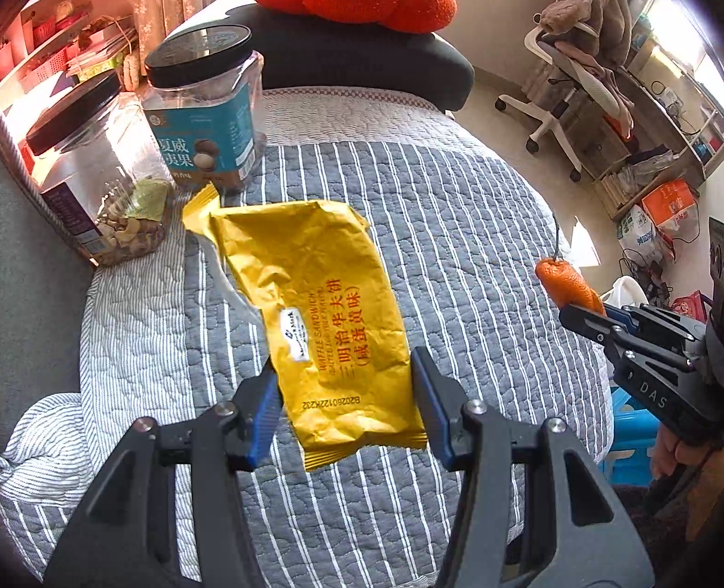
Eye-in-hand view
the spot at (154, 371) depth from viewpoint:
184 millimeters.
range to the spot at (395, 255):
282 millimeters.
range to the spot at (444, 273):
287 millimeters.
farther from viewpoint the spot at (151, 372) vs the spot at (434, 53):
The spot at (434, 53).
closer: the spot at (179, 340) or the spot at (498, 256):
The spot at (179, 340).
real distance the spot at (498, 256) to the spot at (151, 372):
381 millimeters.
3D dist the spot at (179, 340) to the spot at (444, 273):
259 millimeters.
